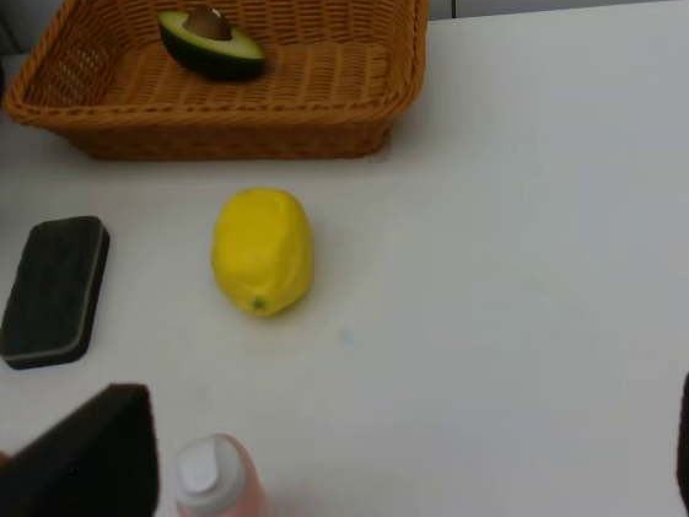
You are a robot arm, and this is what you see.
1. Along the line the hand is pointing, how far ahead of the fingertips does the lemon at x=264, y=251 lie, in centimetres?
28.7 cm.
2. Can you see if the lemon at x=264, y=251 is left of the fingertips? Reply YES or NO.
YES.
